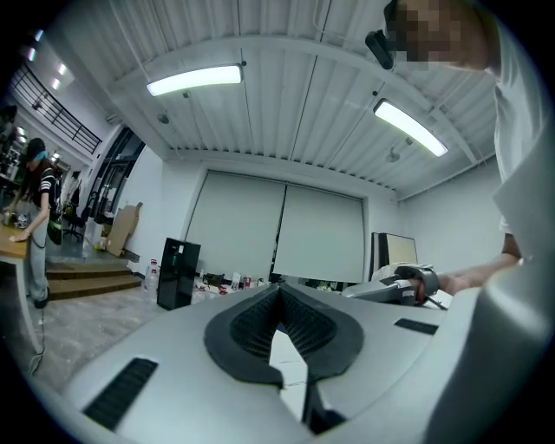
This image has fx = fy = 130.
The spot at 265,140 appears at a camera distance of 7.2ft.
The z-distance from the camera to the spot at 249,138 is 7.1ft.
The distance between the lens and the spot at 224,252 is 8.1ft.
Measured in 3D, the distance from the spot at 231,227 to the spot at 265,140 is 5.9ft.
The spot at 185,152 lies at roughly 8.4ft from the camera.
